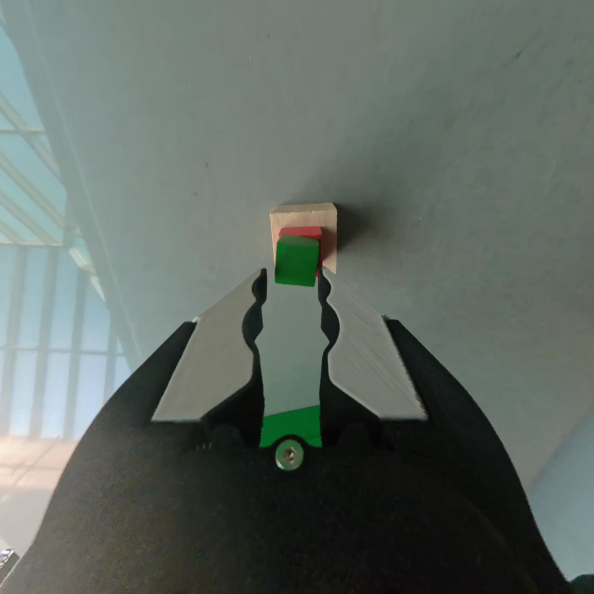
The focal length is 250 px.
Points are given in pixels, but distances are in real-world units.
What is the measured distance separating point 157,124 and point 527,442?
0.586m

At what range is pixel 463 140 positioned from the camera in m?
0.202

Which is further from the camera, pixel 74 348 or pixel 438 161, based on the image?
pixel 74 348

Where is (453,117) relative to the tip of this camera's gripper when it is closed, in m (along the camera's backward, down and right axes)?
(-0.043, -0.126, 0.123)

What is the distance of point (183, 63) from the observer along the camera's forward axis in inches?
7.46

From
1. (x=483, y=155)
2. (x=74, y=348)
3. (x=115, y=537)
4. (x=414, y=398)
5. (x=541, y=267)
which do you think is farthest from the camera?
(x=74, y=348)

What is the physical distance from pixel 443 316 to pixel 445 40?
232 mm

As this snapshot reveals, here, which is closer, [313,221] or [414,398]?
[414,398]

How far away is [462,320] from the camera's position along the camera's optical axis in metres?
0.274

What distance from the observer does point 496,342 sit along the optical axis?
0.285 metres

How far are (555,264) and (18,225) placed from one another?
1.752ft

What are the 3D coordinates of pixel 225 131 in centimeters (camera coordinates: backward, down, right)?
(-20.7, -13.8, -5.9)

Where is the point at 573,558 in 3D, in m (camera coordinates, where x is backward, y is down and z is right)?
(-0.774, 0.812, 0.859)

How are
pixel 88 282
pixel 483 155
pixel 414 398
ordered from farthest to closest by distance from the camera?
pixel 88 282
pixel 483 155
pixel 414 398

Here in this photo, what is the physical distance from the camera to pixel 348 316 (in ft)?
0.320

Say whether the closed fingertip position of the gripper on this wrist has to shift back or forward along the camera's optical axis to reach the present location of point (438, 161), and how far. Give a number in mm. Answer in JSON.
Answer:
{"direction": "forward", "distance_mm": 57}

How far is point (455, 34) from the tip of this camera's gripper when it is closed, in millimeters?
204

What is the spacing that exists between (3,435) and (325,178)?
63.9cm

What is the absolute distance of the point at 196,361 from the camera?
7.8 cm

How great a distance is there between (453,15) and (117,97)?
10.07 inches

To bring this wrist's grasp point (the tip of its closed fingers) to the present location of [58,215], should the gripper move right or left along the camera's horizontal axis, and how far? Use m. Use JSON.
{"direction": "left", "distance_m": 0.235}

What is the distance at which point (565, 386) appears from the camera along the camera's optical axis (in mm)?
307

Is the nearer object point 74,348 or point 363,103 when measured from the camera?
point 363,103

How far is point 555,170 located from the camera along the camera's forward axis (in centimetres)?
20.8

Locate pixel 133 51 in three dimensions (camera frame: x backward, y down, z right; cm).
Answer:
(-18.7, -18.5, -12.3)

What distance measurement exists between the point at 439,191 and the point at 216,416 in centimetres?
24.7

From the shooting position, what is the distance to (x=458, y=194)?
22.0 centimetres
